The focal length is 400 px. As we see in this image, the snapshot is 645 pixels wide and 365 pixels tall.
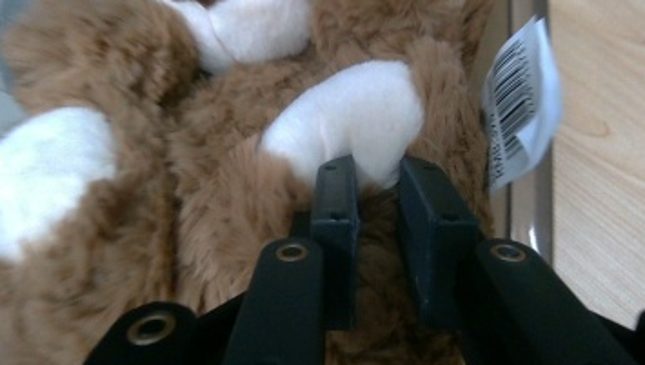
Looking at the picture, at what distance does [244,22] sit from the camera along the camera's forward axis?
13.9 cm

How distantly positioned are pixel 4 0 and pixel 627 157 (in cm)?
39.6

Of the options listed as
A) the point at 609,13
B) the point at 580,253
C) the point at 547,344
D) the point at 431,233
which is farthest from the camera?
the point at 609,13

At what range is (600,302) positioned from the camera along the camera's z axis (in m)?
0.20

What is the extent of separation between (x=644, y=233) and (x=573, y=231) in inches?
1.46

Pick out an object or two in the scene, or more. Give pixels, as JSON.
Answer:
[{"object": "brown plush teddy bear", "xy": [226, 120]}]

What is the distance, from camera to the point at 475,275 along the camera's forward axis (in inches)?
2.74

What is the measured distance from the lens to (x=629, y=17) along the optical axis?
23.2 cm

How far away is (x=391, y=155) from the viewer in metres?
0.12

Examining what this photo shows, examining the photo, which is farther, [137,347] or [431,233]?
[431,233]

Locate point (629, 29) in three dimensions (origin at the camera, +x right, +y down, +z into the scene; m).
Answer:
(0.188, -0.093, 0.230)

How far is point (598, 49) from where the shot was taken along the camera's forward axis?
0.752 ft

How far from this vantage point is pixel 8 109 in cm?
24.4

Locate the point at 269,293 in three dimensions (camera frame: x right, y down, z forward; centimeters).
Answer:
(-0.8, 1.7, 6.2)

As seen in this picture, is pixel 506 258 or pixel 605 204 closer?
pixel 506 258

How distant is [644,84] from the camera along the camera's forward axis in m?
0.22

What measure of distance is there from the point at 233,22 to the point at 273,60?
0.074ft

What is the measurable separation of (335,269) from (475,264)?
0.086ft
